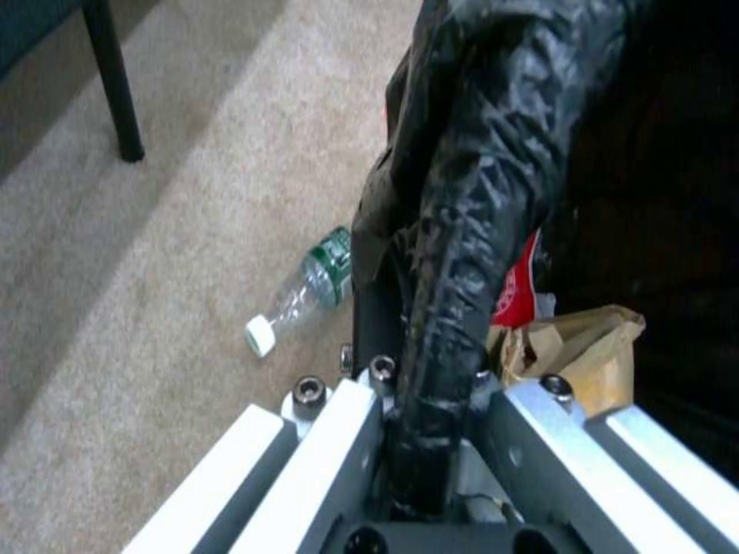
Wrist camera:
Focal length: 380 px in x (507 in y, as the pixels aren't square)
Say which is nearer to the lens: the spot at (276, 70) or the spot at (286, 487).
spot at (286, 487)

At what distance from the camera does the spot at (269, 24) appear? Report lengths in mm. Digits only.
660

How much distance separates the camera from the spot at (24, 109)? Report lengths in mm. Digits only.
455

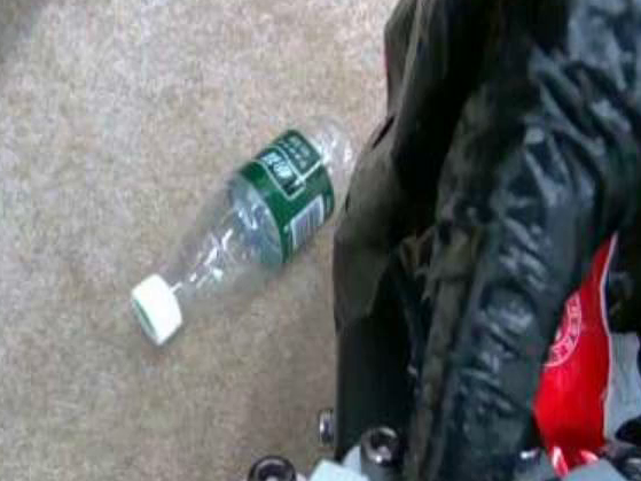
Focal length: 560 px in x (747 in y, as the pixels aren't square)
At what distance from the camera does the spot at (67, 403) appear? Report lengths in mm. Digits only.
362

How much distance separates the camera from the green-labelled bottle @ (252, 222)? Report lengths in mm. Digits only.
392

